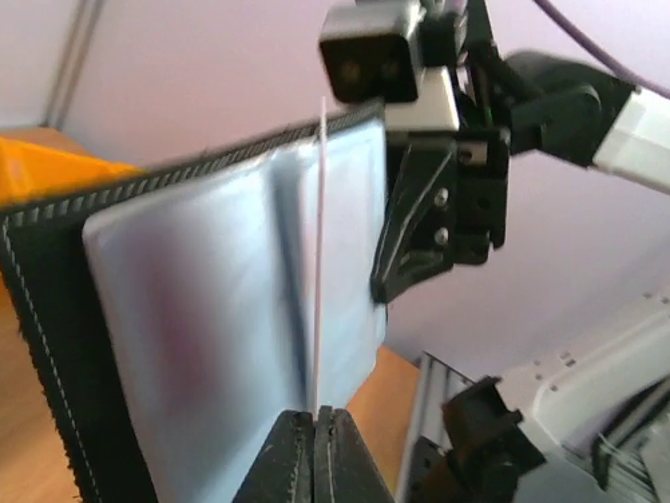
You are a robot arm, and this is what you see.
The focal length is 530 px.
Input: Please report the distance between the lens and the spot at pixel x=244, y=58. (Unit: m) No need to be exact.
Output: 0.76
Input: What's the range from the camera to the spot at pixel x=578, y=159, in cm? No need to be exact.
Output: 34
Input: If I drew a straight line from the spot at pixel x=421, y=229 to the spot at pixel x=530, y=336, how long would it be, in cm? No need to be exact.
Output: 60
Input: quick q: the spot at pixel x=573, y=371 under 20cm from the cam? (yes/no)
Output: No.
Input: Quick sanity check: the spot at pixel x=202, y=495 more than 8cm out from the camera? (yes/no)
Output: Yes.
